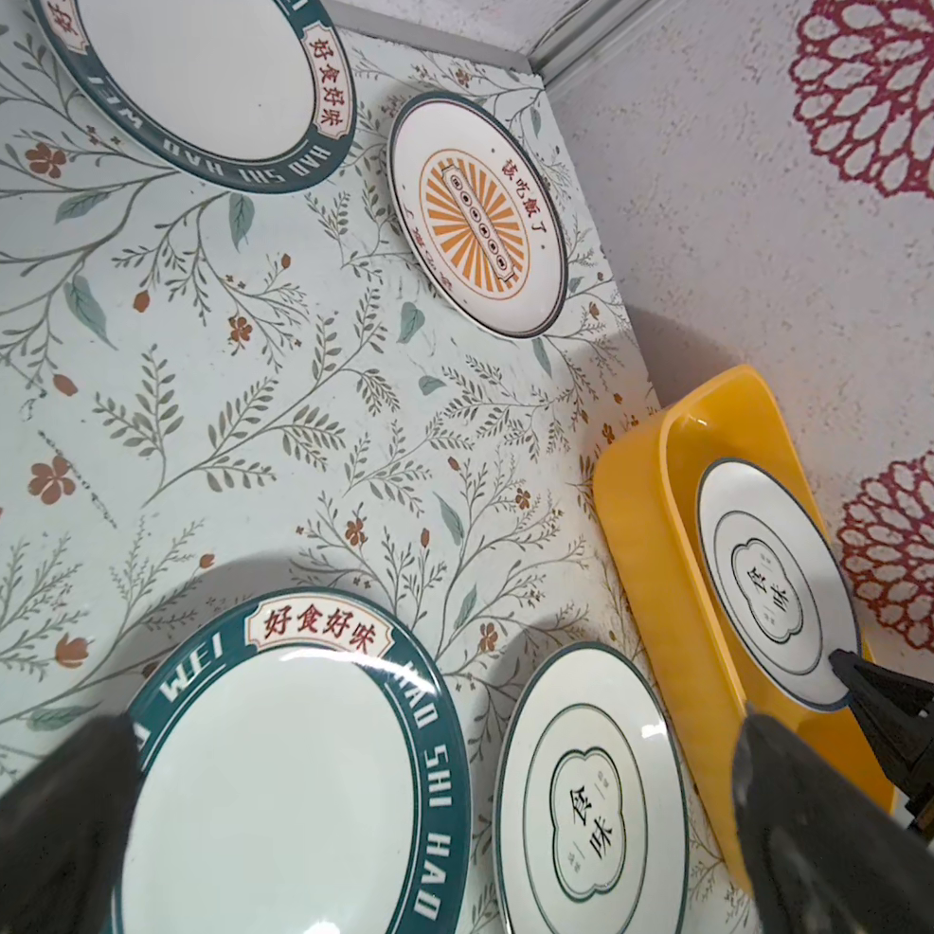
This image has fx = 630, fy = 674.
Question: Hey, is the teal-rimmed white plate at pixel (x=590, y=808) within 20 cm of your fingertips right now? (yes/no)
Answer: No

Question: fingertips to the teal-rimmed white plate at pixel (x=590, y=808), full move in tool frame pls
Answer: In the end effector's own frame, reaching the teal-rimmed white plate at pixel (x=590, y=808) takes a move of 10.0 cm right, 30.2 cm down and 17.6 cm forward.

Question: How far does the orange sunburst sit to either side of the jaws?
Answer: For the fingers to line up with the orange sunburst, the hand should shift 3.8 cm right.

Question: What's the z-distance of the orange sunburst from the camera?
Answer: The depth of the orange sunburst is 46.9 cm.

